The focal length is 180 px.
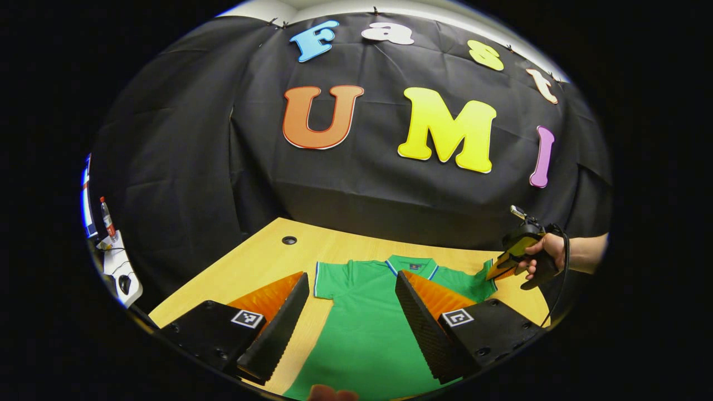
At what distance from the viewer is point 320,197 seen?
641 mm

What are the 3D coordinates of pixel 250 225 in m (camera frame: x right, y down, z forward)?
(-0.478, 0.116, 0.714)

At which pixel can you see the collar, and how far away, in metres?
(411, 266), 0.489 metres

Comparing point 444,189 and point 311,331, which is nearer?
point 311,331

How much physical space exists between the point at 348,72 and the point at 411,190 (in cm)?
54.3

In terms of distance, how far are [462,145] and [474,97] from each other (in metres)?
0.229

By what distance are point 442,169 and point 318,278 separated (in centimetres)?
52.1

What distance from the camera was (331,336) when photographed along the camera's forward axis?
0.783 ft

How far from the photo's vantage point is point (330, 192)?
0.626 metres

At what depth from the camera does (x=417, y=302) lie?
0.091 metres

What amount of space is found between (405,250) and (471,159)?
0.423m

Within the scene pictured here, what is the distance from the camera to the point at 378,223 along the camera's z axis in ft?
2.079

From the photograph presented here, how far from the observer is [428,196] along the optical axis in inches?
21.99

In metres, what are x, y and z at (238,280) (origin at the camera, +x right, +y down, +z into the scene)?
(-0.290, 0.218, 0.332)

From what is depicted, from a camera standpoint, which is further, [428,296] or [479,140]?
[479,140]

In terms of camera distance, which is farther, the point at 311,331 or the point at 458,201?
the point at 458,201

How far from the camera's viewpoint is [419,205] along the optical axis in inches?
22.64

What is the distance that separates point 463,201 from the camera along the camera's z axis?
0.534 metres
